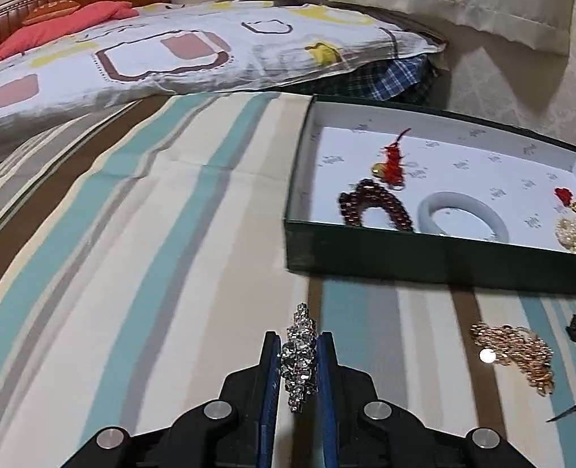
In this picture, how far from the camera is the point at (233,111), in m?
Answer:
The point at (233,111) lies at roughly 0.379m from the camera.
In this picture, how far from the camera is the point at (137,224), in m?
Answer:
The point at (137,224) lies at roughly 0.226m from the camera.
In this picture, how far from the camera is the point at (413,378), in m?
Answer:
The point at (413,378) lies at roughly 0.144m from the camera.
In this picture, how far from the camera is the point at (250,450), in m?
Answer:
The point at (250,450) lies at roughly 0.060m from the camera.
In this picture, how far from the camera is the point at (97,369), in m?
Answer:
The point at (97,369) lies at roughly 0.142m from the camera.
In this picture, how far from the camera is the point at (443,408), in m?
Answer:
The point at (443,408) lies at roughly 0.131m from the camera.
